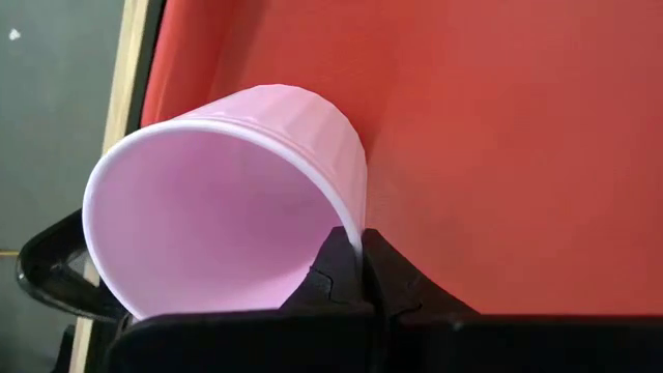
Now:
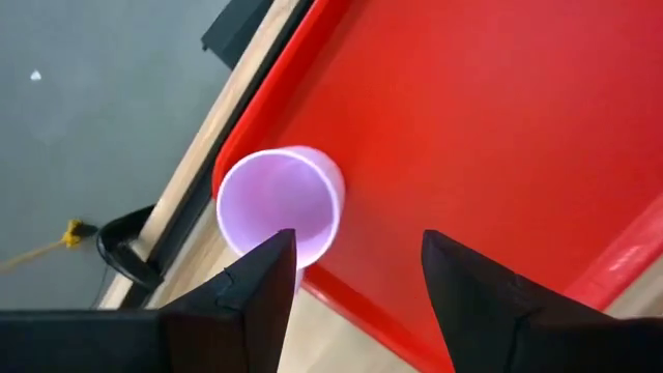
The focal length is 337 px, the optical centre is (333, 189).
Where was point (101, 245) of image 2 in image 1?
[22, 276]
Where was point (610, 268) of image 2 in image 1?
out of view
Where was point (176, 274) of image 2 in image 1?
hidden
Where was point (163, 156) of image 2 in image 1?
hidden
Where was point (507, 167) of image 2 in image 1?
out of view
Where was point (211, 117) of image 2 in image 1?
[121, 51]
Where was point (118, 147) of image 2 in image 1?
hidden
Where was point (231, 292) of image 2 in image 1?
on the gripper
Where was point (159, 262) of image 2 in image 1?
hidden
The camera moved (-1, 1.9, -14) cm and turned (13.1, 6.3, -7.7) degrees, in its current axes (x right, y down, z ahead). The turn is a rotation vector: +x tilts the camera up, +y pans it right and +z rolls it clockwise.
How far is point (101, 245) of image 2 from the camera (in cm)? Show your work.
Match in image 1: (22, 276)
Lens distortion: small
Without the rotation = (22, 276) rotated by (-13.1, -6.3, 7.7) degrees = (-103, 326)
Disparity in x = -103 − 101 = -204 px
Pixels from centre = -103 − 333 = -436 px
Depth = (focal length × move right − pixels from centre × move ahead) / disparity = (337 × (-1) − (-436) × (-14)) / (-204) = (-337 − 6104) / (-204) = -6441 / (-204) = 31.6 cm
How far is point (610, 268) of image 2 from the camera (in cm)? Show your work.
Match in image 1: out of view, so can't triangulate
Depth by eye ≈ 29.6 cm
